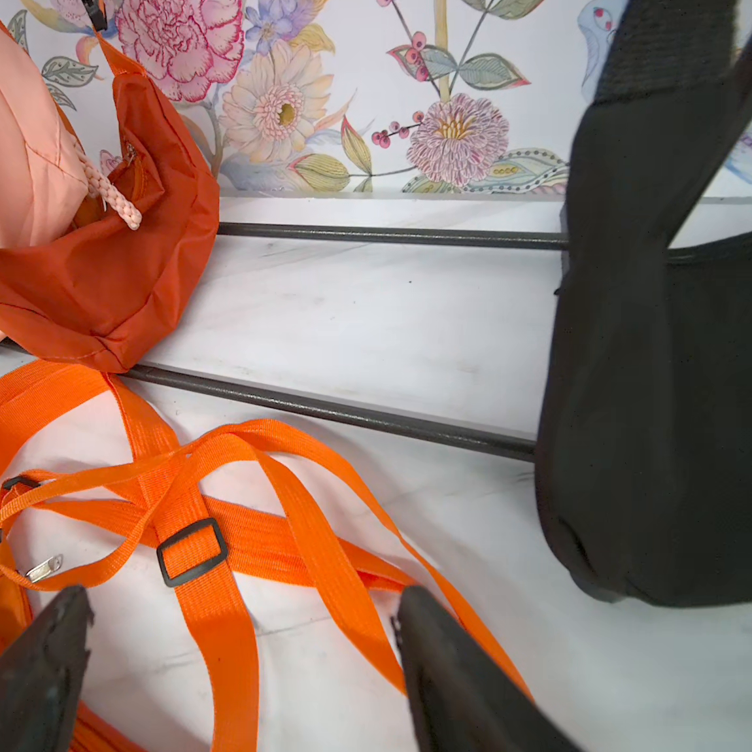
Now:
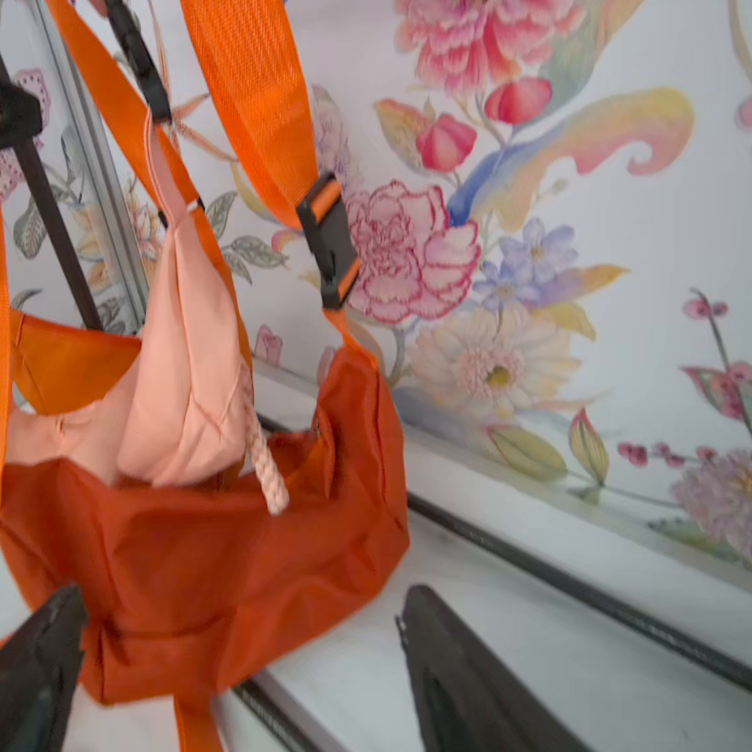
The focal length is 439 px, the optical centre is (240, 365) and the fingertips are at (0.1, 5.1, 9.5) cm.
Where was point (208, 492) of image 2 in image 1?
[93, 222]
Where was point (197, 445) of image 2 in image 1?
[48, 187]
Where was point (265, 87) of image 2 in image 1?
out of view
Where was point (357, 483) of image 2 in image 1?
[173, 172]
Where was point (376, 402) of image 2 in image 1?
[160, 105]
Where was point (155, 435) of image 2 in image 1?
[16, 194]
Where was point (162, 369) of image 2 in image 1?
out of view
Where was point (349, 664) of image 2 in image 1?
[207, 337]
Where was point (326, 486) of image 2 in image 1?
[159, 183]
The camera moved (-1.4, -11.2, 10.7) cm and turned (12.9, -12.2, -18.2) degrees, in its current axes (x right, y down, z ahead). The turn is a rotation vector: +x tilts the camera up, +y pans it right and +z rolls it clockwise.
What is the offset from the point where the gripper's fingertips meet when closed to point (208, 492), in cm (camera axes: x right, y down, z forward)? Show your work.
Same point in image 1: (93, 222)
Lens distortion: small, but non-square pixels can throw off triangulation
Depth by eye ≈ 26.4 cm
Right of the camera ≈ -1.9 cm
Down from the camera ≈ 7.1 cm
From the fingertips = (right, down, depth) - fingertips = (-1.9, 7.1, 26.4) - (0.1, 5.1, 9.5) = (-2.0, 2.0, 16.9) cm
Would closing now pinch that exact spot? no
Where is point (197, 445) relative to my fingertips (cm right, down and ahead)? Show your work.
Same point in image 1: (48, 187)
Lens distortion: small, but non-square pixels can throw off triangulation
Depth by eye ≈ 25.1 cm
Right of the camera ≈ -2.4 cm
Down from the camera ≈ 4.3 cm
From the fingertips = (right, down, depth) - fingertips = (-2.4, 4.3, 25.1) - (0.1, 5.1, 9.5) = (-2.5, -0.8, 15.6) cm
Would closing now pinch that exact spot? no
